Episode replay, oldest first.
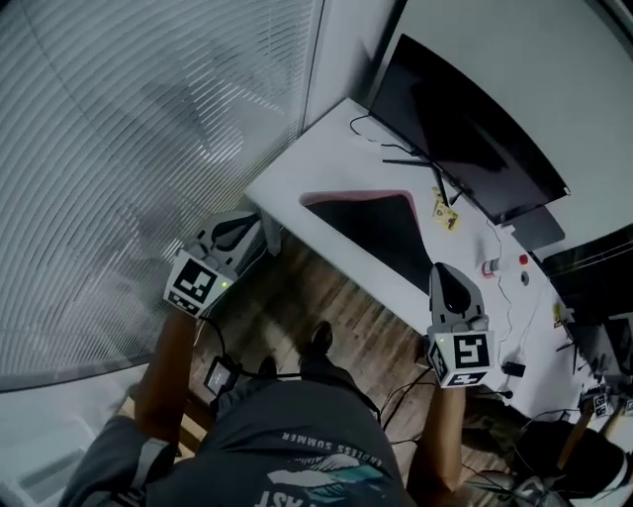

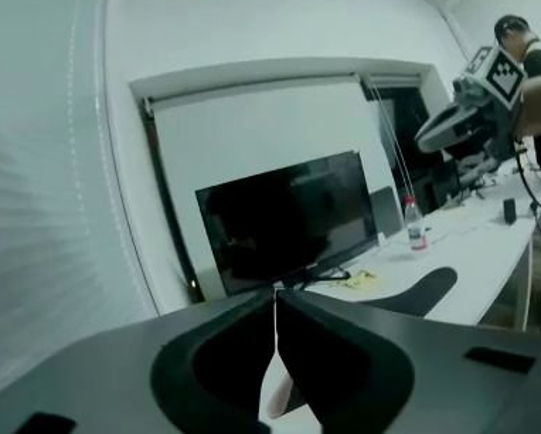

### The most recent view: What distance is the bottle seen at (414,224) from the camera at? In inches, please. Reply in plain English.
By my estimate, the bottle seen at (414,224) is 27.2 inches from the camera.

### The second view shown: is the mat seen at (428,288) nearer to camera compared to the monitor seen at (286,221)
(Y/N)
Y

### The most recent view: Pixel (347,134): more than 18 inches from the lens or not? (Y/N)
Y

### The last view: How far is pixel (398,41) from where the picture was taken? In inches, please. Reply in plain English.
Pixel (398,41) sits 45.1 inches from the camera.

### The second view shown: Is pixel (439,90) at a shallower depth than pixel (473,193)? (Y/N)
N

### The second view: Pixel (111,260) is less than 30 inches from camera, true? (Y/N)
Y

